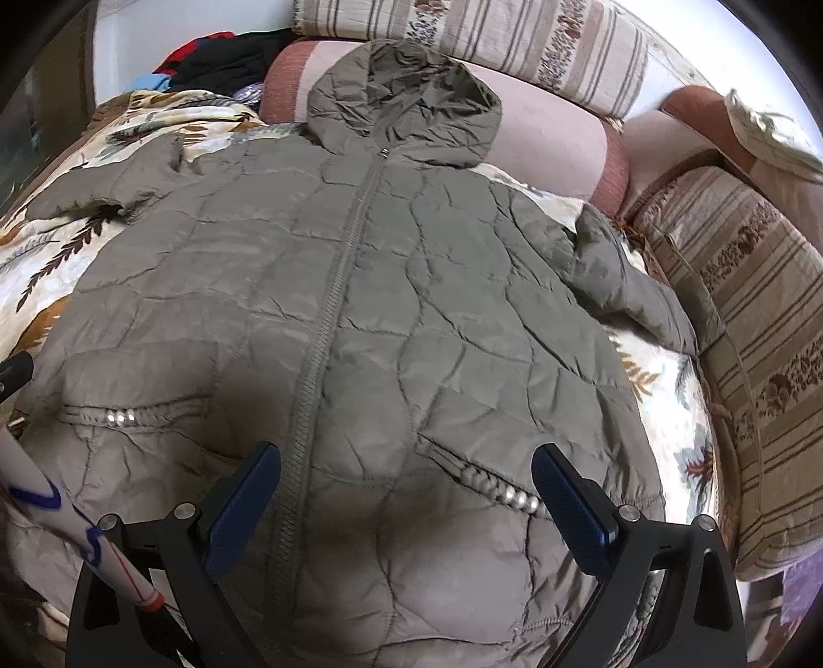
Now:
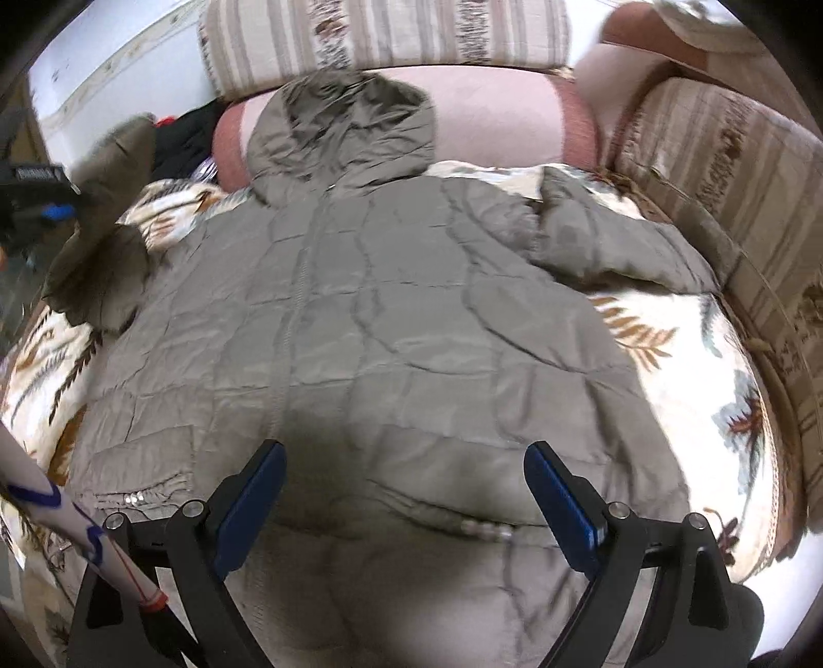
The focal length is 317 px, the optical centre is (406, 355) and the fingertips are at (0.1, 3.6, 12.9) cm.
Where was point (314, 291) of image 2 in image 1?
[367, 242]
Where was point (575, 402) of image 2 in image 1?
[589, 406]
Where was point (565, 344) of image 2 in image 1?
[586, 357]
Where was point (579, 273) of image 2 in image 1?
[601, 303]
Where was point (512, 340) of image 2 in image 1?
[543, 342]
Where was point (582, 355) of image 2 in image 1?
[597, 371]
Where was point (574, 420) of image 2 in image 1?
[588, 420]
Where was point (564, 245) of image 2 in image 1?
[595, 276]
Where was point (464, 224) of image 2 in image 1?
[508, 228]
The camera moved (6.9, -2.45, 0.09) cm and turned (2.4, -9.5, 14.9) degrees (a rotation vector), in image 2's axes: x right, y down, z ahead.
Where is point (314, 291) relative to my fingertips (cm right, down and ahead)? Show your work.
Same point in image 1: (367, 242)
Lens distortion: small
With the camera's turn undone = (367, 242) rotated by (-2.4, 9.5, -14.9) degrees = (394, 265)
Disparity in x = 394 - 314 = 80 px
Pixels from centre = 394 - 406 = -12 px
Depth = (focal length * move right - pixels from centre * move ahead) / disparity = (317 * 6.9 - (-12) * 0.09) / 80 = (2187.3 - (-1.08)) / 80 = 2188.38 / 80 = 27.4 cm
Right of the camera ~ -8.3 cm
Down from the camera ~ -5.8 cm
Offset = (right, down, depth) - fingertips = (-8.3, -5.8, 27.4) - (0.1, 3.6, 12.9) = (-8.4, -9.4, 14.5) cm
Between the fingers? no
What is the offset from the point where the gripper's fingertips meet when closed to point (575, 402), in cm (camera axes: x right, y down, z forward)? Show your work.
Same point in image 1: (589, 406)
Lens distortion: too large to triangulate
Depth by eye ~ 18.1 cm
Right of the camera ~ 10.8 cm
Down from the camera ~ 3.0 cm
Offset = (right, down, depth) - fingertips = (10.8, 3.0, 18.1) - (0.1, 3.6, 12.9) = (10.7, -0.6, 5.2) cm
Between the fingers? no
